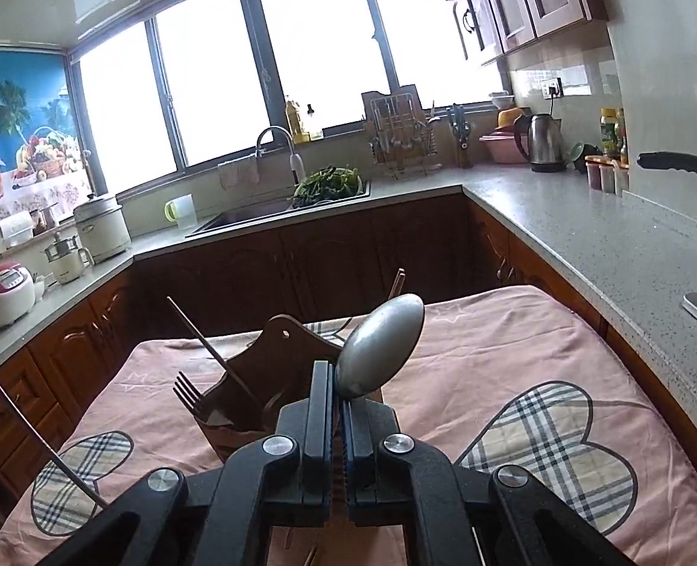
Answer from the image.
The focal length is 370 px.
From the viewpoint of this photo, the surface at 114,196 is 62.3 inches away.
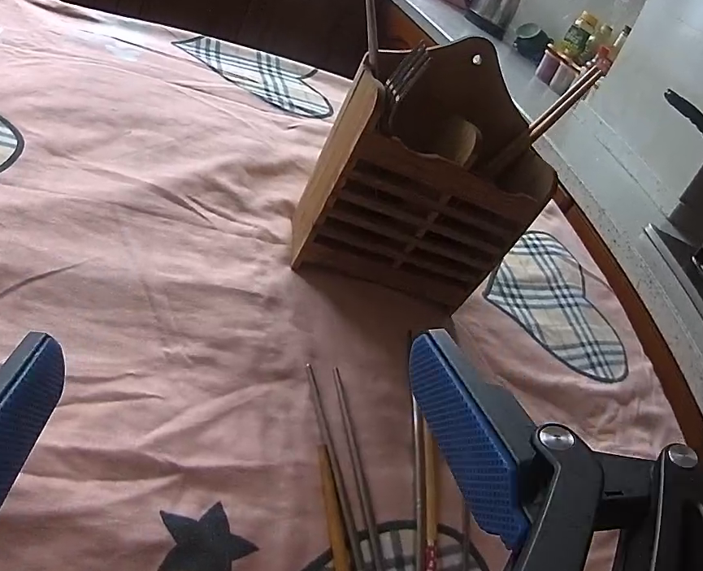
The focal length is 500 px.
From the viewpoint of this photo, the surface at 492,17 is 54.9 inches away.
